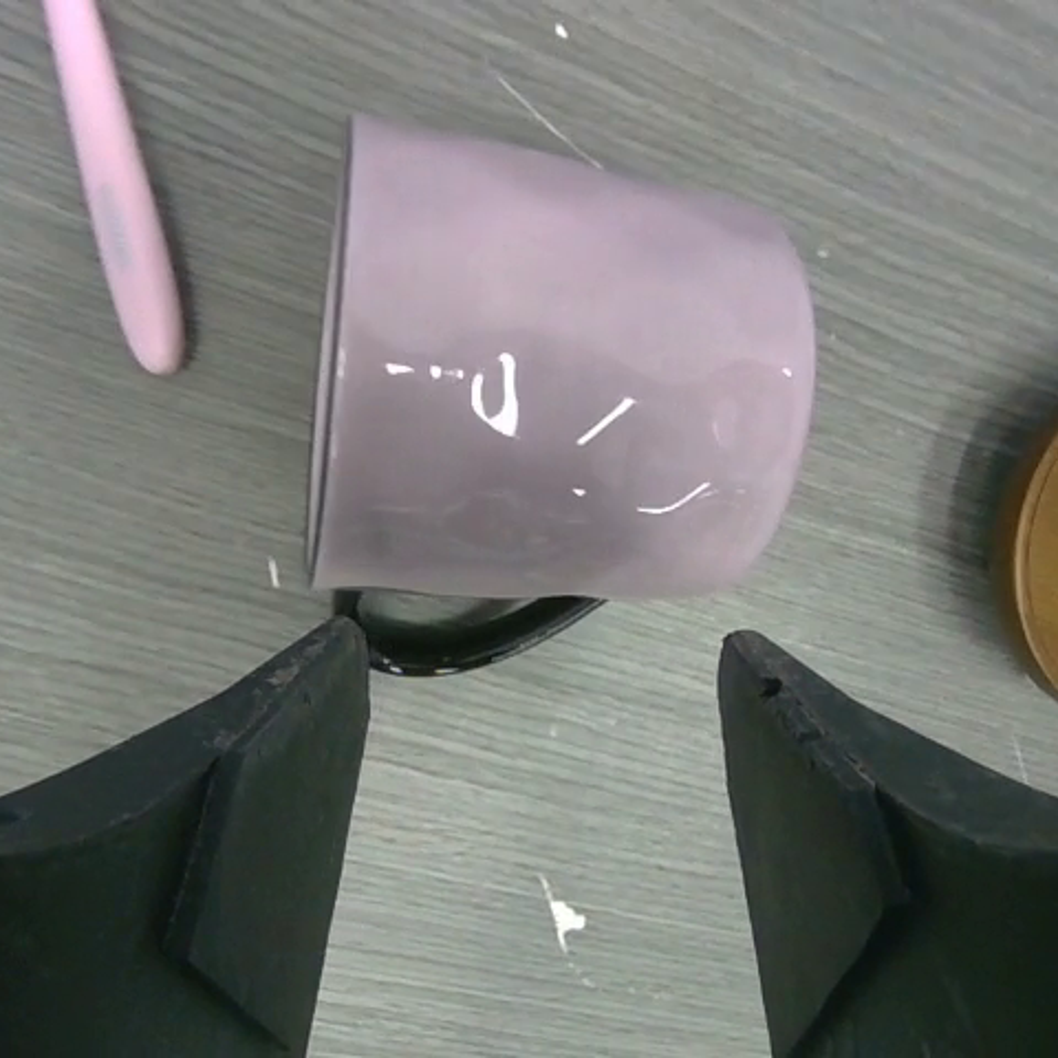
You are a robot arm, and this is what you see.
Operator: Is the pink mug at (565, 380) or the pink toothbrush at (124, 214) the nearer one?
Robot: The pink mug
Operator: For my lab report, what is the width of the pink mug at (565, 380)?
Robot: 84 millimeters
